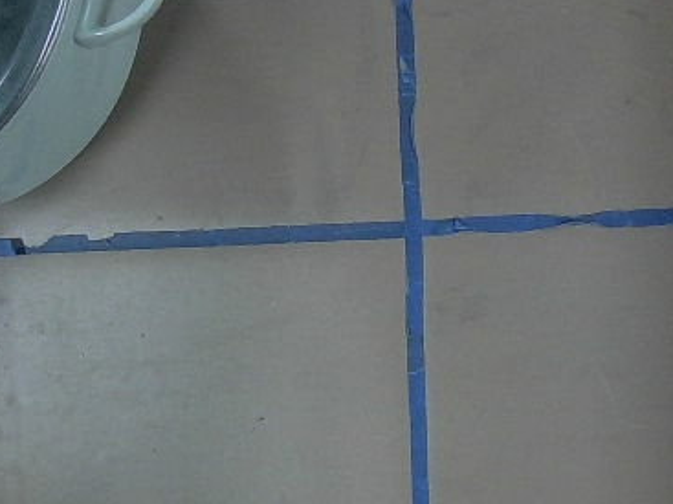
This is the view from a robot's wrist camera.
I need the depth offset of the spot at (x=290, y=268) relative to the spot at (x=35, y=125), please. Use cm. 11.4 cm
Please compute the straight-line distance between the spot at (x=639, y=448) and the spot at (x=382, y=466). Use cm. 15.2 cm
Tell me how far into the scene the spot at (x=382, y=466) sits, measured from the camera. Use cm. 50.2 cm
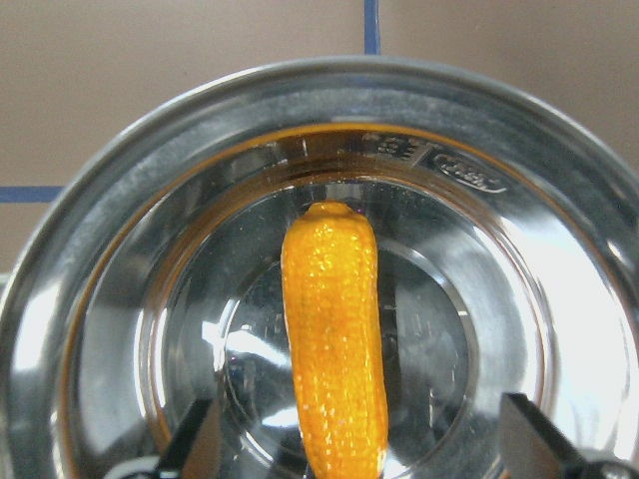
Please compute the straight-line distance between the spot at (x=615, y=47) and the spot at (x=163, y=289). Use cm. 28.5 cm
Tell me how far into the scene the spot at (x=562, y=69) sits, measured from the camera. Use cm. 26.7 cm
